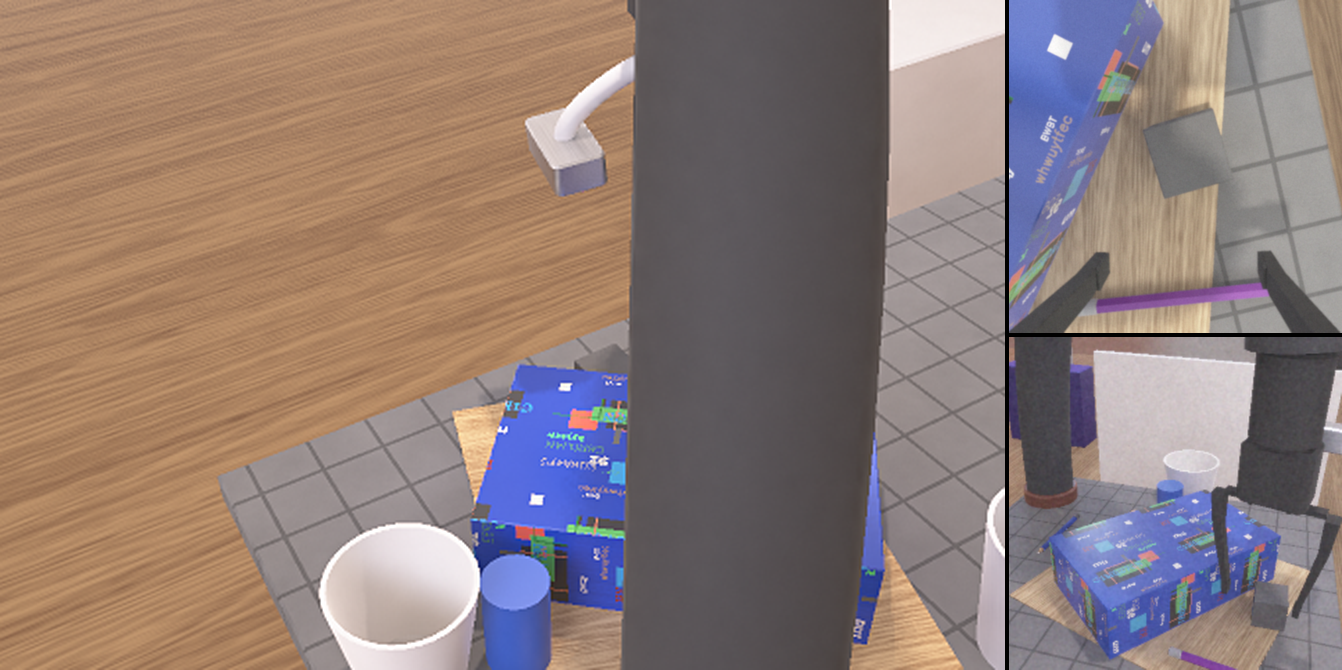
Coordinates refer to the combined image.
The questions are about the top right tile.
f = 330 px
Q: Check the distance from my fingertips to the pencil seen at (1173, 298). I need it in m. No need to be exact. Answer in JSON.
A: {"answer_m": 0.07}
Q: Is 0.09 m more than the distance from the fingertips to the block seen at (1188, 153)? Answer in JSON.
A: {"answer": true}
